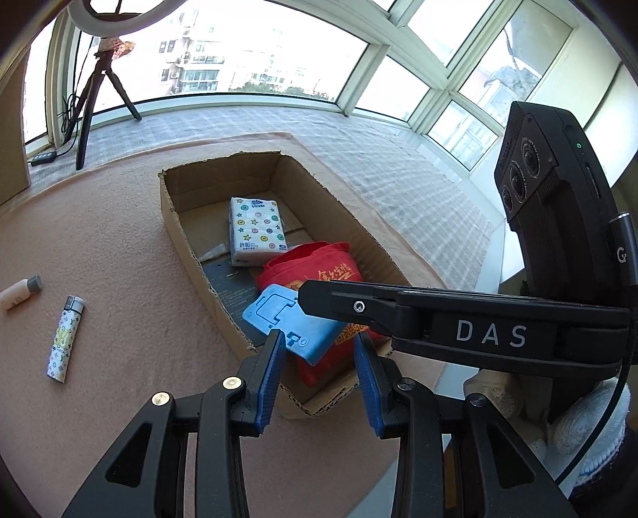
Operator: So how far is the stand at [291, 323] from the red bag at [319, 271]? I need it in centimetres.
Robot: Looks like 9.7 centimetres.
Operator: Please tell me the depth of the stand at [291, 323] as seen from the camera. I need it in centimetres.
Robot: 12.8 centimetres from the camera.
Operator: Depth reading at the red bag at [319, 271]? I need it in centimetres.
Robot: Its depth is about 21.9 centimetres.
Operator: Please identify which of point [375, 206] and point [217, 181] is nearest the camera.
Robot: Point [217, 181], by the look of it.
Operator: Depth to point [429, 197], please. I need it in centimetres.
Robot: Point [429, 197] sits about 61.2 centimetres away.
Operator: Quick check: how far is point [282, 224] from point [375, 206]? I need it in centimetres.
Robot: The distance is about 21.7 centimetres.
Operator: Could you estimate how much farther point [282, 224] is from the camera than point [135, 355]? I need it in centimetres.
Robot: Roughly 14.6 centimetres.
